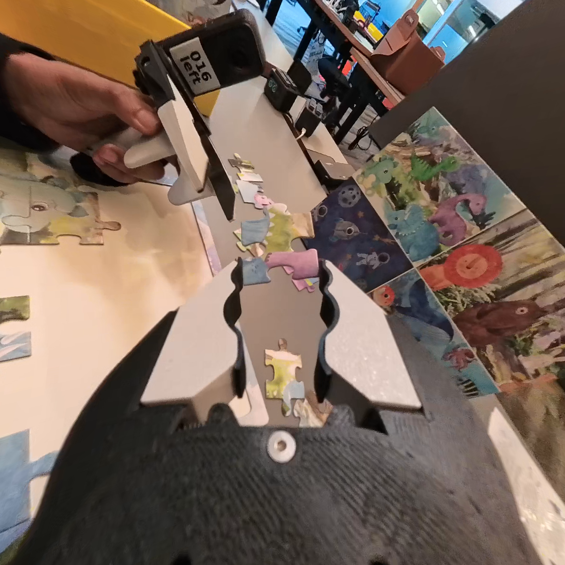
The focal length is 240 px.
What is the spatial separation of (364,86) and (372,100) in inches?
8.70

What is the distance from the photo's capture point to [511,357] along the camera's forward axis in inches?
9.39

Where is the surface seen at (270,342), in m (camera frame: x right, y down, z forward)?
(-0.013, 0.065, 0.259)

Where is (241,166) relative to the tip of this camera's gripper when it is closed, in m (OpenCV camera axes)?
(-0.068, -0.175, 0.236)

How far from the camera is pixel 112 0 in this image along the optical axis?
263mm

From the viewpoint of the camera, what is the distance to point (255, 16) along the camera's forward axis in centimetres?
81.1

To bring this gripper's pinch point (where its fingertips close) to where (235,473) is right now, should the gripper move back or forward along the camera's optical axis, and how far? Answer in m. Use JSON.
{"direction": "back", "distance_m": 0.107}

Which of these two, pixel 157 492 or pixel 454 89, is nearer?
pixel 157 492

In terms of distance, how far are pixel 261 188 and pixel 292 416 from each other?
330 millimetres

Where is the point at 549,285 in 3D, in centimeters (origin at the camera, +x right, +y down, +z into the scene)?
(25.1, 0.3, 22.2)

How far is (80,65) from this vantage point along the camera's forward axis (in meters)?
0.311

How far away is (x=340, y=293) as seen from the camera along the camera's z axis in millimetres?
102

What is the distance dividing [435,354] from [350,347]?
261 millimetres

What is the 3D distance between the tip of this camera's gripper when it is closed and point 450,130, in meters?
0.266

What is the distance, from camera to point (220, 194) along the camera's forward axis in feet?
0.647

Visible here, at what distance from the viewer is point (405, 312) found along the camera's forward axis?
0.964 feet

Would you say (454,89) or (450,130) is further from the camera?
(454,89)

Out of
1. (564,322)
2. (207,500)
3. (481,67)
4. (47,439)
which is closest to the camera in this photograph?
(207,500)

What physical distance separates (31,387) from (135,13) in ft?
1.310

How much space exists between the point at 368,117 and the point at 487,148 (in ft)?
13.439

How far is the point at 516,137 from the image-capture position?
10.34 inches

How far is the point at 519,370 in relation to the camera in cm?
23.5

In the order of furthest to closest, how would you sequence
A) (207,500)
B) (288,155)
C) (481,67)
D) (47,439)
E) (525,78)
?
(288,155) > (481,67) > (525,78) > (47,439) > (207,500)

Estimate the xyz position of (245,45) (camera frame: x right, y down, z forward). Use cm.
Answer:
(-3.3, -21.0, 21.0)

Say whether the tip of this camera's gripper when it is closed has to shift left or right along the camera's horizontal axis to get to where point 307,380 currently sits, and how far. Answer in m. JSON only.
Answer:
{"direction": "right", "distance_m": 0.027}

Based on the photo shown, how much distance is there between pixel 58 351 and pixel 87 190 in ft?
0.529
